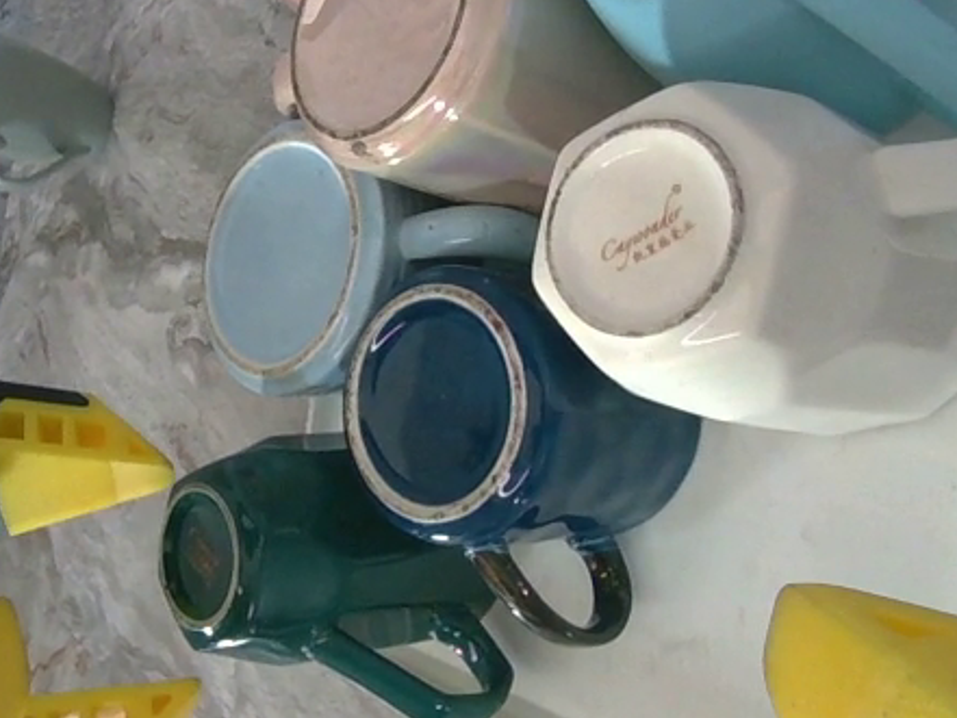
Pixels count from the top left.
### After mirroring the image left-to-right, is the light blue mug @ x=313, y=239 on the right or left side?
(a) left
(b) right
(b)

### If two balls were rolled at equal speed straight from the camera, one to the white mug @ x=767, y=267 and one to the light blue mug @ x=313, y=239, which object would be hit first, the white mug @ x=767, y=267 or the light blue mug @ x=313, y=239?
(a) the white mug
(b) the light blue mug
(a)

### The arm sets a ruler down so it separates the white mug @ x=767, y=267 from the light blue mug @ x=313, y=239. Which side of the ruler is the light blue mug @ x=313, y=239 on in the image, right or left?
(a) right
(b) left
(b)

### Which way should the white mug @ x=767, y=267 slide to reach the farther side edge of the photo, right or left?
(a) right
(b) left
(b)

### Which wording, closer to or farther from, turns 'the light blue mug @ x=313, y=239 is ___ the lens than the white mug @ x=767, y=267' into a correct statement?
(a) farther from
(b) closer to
(a)

